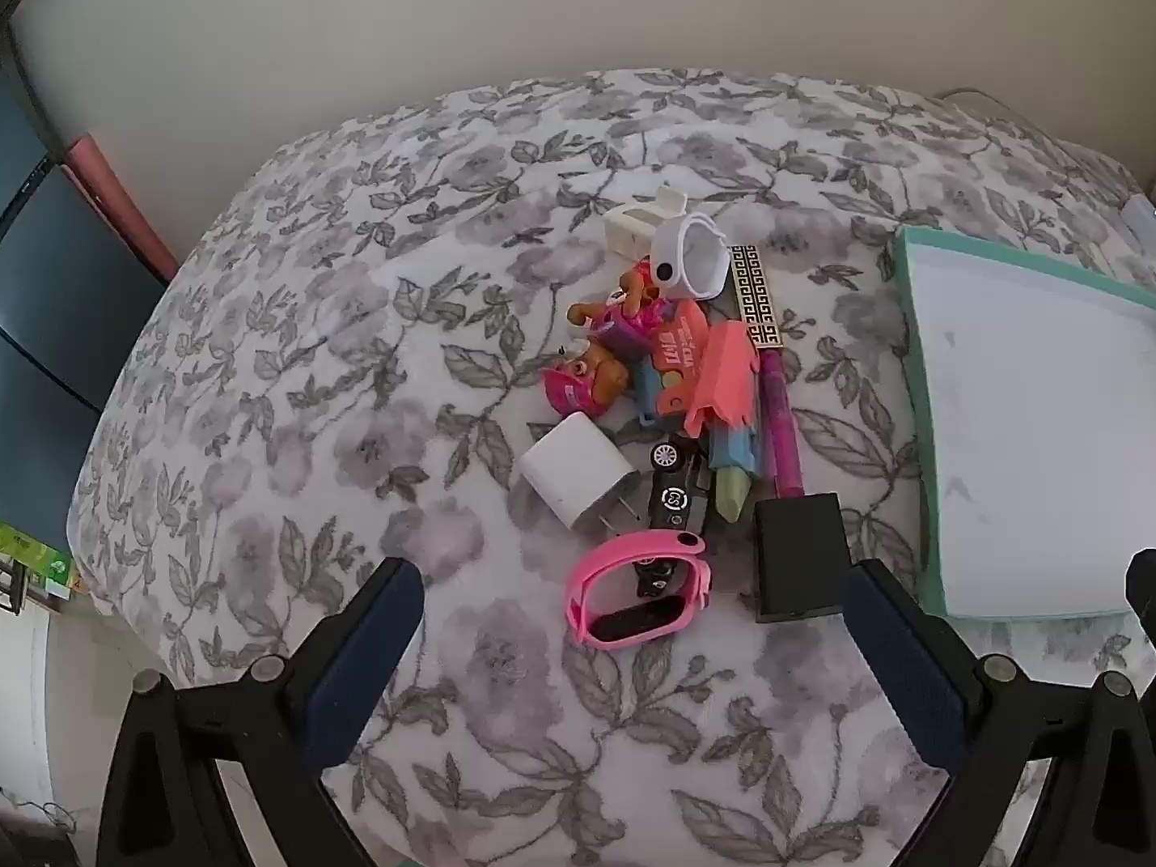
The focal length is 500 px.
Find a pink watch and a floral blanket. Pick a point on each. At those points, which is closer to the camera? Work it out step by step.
Pink watch: at (665, 614), depth ≈ 20.6 cm
Floral blanket: at (328, 399), depth ≈ 30.6 cm
Depths: 20.6 < 30.6
Closer to the camera: pink watch
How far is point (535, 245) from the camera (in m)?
0.34
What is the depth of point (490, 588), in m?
0.23
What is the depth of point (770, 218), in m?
0.31
